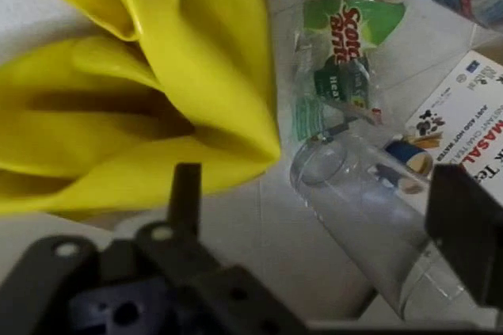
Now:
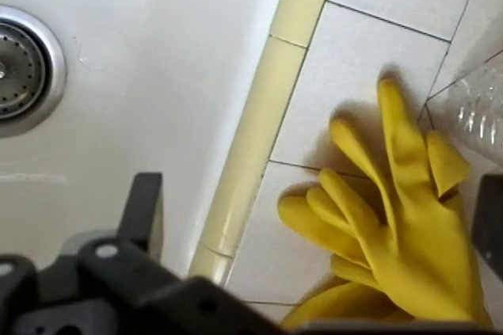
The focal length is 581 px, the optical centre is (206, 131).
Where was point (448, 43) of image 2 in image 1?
out of view
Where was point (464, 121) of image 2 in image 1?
out of view
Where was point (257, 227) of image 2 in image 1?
out of view
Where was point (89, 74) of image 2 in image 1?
out of view
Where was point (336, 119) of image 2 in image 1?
out of view
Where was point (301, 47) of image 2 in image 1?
out of view
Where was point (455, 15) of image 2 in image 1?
out of view
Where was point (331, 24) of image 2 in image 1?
out of view
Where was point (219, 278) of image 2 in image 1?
out of view
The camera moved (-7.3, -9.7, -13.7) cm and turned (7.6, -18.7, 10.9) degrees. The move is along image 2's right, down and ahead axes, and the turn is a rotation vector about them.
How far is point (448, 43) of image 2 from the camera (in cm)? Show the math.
In image 1: out of view, so can't triangulate
Depth by eye: about 40.6 cm
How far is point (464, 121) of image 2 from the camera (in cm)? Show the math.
In image 1: out of view, so can't triangulate
Depth by eye: about 41.8 cm
